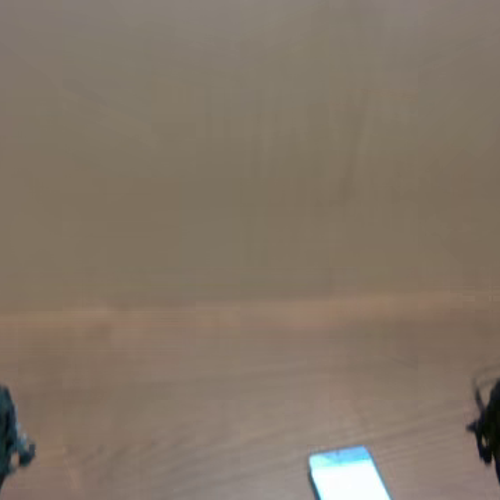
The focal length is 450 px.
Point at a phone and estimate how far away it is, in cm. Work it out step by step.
Pixel: (346, 479)
Endpoints: (310, 472), (378, 472)
Size in the image = 378 - 310 = 68 px
True size ≈ 7.6 cm
Depth = focal length * true size / size in the image = 450 * 7.6 / 68 = 50.3 cm
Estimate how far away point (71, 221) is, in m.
0.648
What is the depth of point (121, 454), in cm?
50.4
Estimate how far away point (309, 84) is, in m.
0.604
